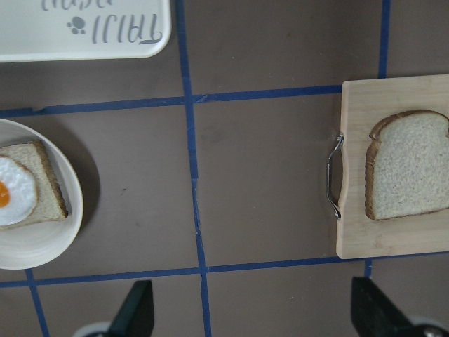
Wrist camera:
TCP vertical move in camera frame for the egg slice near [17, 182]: up
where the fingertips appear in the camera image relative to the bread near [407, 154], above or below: below
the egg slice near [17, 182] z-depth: 0.396 metres
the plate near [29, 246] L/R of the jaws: left
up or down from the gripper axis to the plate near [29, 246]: down
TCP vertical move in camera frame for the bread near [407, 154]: up
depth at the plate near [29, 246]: 0.443 metres
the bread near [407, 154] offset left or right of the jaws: right 0.207 metres
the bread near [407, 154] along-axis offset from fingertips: 0.241 metres
